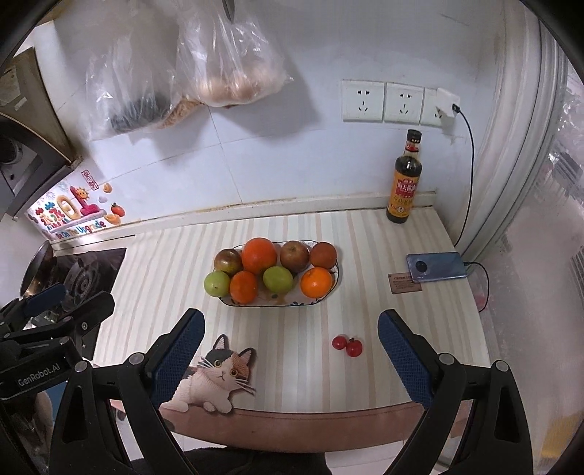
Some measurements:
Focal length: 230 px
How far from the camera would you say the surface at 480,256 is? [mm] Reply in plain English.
The surface at 480,256 appears at a camera distance of 463 millimetres.

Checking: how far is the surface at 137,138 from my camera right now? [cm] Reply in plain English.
The surface at 137,138 sits 39.8 centimetres from the camera.

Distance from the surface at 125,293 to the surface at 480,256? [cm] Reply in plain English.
The segment joining the surface at 480,256 and the surface at 125,293 has a length of 100.8 centimetres.

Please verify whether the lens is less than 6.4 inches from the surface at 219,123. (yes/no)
No.

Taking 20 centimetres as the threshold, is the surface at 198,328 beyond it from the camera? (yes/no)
No.

